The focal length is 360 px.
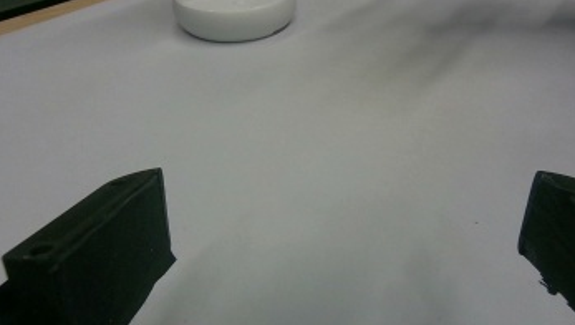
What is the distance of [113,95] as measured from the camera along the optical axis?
281mm

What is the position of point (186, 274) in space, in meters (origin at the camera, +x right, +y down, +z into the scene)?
(-0.046, 0.051, 0.167)

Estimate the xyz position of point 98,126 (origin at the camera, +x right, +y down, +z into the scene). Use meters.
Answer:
(-0.128, -0.024, 0.253)

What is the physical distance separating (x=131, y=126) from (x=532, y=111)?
27.8 cm

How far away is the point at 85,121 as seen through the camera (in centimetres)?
25.8

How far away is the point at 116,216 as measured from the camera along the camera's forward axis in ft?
0.235

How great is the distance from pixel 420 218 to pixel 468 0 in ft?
1.057

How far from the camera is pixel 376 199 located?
0.193m

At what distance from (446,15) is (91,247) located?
0.395 m

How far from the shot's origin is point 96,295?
2.62 inches

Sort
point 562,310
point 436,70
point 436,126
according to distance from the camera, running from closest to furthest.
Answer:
point 562,310, point 436,126, point 436,70

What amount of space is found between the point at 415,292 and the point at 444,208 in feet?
0.178

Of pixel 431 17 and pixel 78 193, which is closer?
pixel 78 193

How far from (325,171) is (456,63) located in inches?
6.70

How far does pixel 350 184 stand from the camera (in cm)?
20.2

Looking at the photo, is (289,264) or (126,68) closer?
(289,264)

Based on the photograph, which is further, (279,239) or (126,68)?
(126,68)

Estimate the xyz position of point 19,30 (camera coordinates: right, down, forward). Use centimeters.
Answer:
(-26.5, -13.1, 37.5)

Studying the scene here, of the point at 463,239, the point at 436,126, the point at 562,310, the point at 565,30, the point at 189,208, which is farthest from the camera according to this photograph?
the point at 565,30

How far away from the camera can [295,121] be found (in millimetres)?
246

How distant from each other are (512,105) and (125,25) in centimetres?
36.0

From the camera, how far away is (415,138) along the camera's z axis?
0.228 m

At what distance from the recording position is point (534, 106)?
0.806ft
